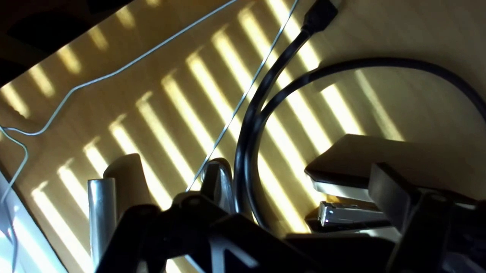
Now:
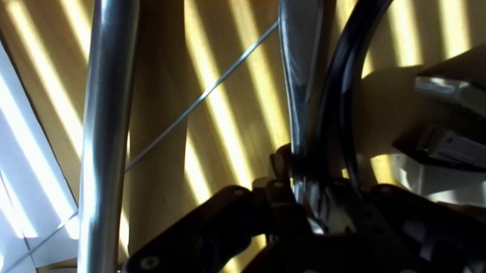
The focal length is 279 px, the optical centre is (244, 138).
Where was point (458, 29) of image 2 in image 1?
[319, 136]
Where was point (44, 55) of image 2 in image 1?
[61, 223]
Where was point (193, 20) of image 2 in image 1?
[150, 176]
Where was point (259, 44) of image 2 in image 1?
[195, 179]
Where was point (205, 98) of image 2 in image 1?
hidden
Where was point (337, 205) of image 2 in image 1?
on the gripper
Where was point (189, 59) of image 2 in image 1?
[153, 200]
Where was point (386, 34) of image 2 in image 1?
[274, 151]
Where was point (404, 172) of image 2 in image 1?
hidden
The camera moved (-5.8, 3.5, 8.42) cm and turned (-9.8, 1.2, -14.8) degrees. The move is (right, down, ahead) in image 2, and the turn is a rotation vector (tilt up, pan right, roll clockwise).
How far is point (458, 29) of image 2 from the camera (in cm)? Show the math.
Same point in image 1: (319, 136)
Lens distortion: small
Corrected for the turn = (319, 136) rotated by (9.8, -1.2, 14.8) degrees = (318, 107)
Disparity in x = 318 - 458 = -140 px
Pixels from centre = 318 - 244 = 74 px
Depth = (focal length * move right - pixels from centre * move ahead) / disparity = (279 * (-5.8) - 74 * 8.42) / (-140) = (-1618.2 - 623.08) / (-140) = -2241.28 / (-140) = 16.0 cm
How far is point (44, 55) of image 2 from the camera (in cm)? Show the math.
Same point in image 1: (61, 223)
Lens distortion: small
Corrected for the turn = (61, 223) rotated by (9.8, -1.2, 14.8) degrees = (47, 125)
Disparity in y = 125 - 55 = 70 px
Pixels from centre = 125 - 138 = -13 px
Depth = (focal length * move down - pixels from centre * move ahead) / disparity = (279 * 3.5 - (-13) * 8.42) / 70 = (976.5 - (-109.46)) / 70 = 1085.96 / 70 = 15.5 cm
